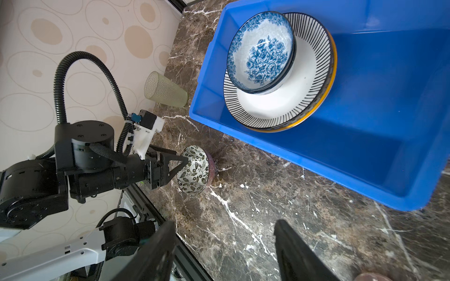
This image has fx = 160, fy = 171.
Horizontally, does moving the gripper right lead away from the blue-white bowl @ [261, 52]? -> No
Would the frosted tumbler need to travel left to come in line with the gripper, which stays still? -> No
